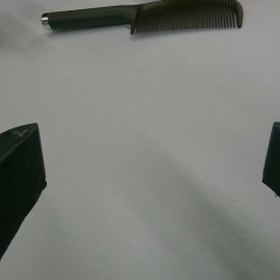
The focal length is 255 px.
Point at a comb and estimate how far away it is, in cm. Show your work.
Pixel: (146, 16)
Opposite edges: (42, 23), (241, 11)
Size in the image = √((241 - 42)² + (23 - 11)²) = 199 px
Real size ≈ 21.6 cm
Depth = focal length × real size / size in the image = 255 × 21.6 / 199 = 27.7 cm
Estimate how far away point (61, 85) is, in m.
0.24
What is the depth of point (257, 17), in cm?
23.3
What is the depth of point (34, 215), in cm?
17.1
